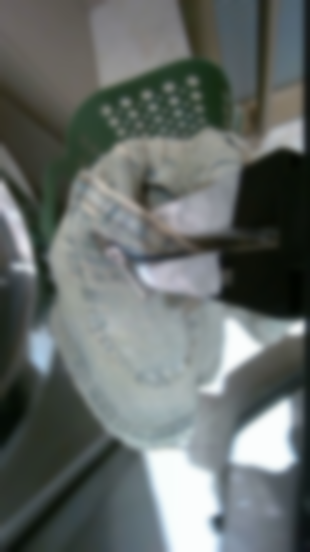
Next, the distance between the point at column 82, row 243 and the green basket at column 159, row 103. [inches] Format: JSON {"result_in": 17.9}
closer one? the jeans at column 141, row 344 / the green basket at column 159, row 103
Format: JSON {"result": "jeans"}
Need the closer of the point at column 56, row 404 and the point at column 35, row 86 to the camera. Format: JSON {"result": "point at column 56, row 404"}
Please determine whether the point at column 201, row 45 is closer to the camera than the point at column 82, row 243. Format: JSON {"result": false}
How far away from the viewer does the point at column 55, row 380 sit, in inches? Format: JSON {"result_in": 16.4}
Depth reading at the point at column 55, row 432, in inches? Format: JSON {"result_in": 15.9}
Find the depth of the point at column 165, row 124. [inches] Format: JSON {"result_in": 21.0}
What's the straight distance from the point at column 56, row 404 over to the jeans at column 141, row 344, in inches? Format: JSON {"result_in": 13.1}
